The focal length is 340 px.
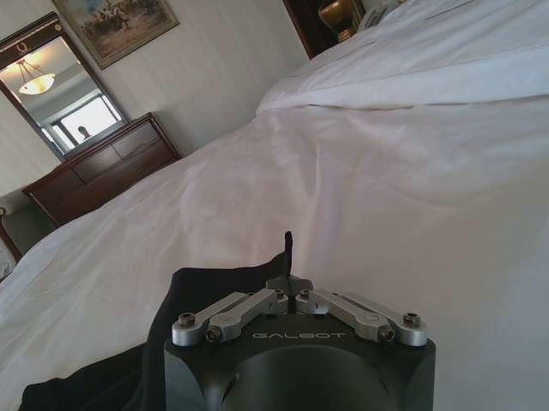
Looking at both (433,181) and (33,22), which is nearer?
(433,181)

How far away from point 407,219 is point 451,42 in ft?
1.00

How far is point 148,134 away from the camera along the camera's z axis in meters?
2.70

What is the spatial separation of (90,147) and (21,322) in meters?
2.40

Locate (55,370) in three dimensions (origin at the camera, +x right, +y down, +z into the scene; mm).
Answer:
(-236, 178, 365)

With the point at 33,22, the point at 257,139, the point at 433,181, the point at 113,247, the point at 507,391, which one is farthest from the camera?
the point at 33,22

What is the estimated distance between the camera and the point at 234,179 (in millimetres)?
610

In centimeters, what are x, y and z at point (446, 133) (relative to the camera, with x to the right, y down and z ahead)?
(19.5, -8.4, 37.0)

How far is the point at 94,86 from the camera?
2895mm

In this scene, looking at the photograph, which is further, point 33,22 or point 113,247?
point 33,22

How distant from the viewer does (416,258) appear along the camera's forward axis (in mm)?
237

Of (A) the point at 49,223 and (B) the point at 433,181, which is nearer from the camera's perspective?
(B) the point at 433,181

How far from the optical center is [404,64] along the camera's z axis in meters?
0.50

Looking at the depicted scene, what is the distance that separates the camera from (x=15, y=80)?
107.60 inches

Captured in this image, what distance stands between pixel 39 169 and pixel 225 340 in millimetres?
3542

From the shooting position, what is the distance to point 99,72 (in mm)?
2895

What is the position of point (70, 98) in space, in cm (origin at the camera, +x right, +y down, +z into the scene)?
(-172.6, -94.9, 287.4)

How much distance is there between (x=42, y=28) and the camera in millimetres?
2676

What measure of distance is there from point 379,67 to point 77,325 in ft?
1.96

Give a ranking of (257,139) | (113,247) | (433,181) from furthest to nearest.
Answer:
(257,139) → (113,247) → (433,181)

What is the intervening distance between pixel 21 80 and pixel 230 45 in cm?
177.8

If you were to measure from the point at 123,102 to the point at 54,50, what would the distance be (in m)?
0.64

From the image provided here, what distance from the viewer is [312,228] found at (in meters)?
0.35
